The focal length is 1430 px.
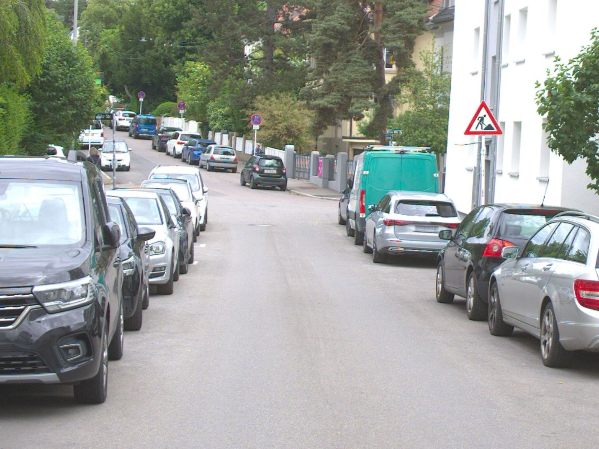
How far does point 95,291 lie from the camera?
387 inches

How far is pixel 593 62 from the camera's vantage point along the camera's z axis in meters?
28.9

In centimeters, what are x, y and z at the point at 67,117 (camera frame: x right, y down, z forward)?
(-659, -302, 4081)

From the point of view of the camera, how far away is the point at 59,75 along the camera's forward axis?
3870cm

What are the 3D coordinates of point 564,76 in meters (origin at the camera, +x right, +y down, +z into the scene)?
(5.63, -3.11, 30.29)

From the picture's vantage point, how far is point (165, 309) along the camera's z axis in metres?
18.4

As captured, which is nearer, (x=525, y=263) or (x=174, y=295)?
(x=525, y=263)

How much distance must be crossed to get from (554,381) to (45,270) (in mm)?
5084

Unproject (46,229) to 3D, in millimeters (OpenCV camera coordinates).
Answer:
(-2251, 43, 12810)

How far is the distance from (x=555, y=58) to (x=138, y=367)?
20611 mm

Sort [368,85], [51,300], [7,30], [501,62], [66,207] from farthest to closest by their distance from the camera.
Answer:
[368,85] → [501,62] → [7,30] → [66,207] → [51,300]

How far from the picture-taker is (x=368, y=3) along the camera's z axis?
208 feet

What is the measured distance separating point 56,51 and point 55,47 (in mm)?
196

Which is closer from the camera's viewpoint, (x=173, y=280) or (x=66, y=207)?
(x=66, y=207)

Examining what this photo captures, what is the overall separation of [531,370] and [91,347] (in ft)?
16.8

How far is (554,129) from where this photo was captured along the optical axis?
3132 cm

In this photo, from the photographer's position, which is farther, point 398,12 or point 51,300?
point 398,12

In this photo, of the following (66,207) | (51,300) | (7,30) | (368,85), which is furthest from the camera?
(368,85)

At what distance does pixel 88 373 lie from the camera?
9.53 metres

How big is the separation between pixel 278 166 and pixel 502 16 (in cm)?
2727

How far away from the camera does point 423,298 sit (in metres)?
21.4

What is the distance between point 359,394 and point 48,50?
25575 millimetres

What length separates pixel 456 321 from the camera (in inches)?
703
